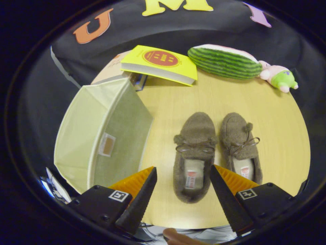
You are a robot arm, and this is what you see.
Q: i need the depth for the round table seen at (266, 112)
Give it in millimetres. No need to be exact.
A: 241
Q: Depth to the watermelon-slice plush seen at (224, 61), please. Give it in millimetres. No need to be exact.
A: 275
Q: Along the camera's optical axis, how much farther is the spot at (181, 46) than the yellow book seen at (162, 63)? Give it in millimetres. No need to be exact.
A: 129
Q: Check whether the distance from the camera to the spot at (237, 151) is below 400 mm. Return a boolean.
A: true
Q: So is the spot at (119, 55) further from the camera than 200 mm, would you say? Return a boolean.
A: true
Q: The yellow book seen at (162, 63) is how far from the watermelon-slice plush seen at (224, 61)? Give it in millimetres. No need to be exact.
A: 217
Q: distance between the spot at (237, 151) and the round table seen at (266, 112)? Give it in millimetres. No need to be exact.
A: 234
